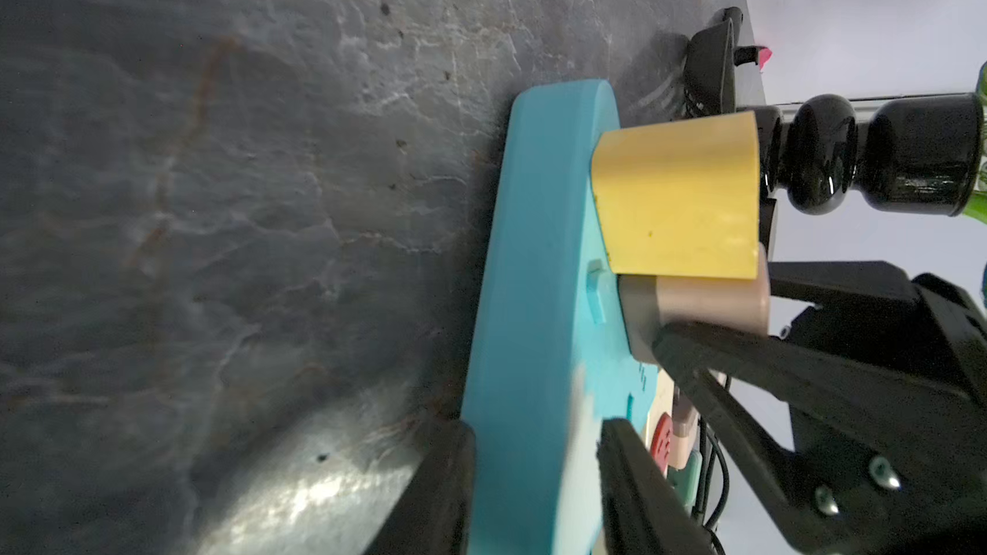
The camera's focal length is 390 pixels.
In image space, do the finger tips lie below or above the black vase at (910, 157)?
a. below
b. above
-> a
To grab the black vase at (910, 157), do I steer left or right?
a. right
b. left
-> a
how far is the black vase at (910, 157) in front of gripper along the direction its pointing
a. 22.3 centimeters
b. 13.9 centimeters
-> a
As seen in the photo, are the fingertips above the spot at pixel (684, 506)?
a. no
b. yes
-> b
